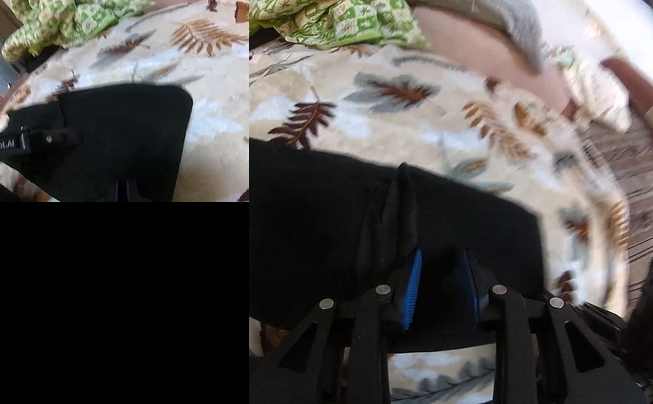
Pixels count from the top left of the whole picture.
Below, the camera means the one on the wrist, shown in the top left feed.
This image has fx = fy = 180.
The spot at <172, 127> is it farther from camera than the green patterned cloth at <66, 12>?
No
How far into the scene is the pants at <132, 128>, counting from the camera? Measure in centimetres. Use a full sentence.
From the viewpoint of this photo, the pants at <132, 128> is 16.3 cm away.
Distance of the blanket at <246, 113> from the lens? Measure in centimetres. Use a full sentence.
The blanket at <246, 113> sits 13.4 cm from the camera.
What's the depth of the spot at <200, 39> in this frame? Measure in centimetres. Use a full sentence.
Along the camera's viewing axis, the spot at <200, 39> is 26.3 cm out.
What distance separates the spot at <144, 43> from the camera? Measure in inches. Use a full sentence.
In camera coordinates, the spot at <144, 43> has a depth of 13.6 in.
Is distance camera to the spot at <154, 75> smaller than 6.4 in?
No
